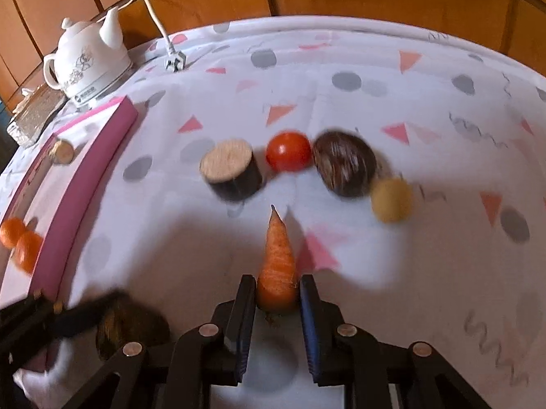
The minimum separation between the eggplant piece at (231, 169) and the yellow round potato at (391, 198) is 7 cm.
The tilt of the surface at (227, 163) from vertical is 84°.
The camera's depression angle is 55°.
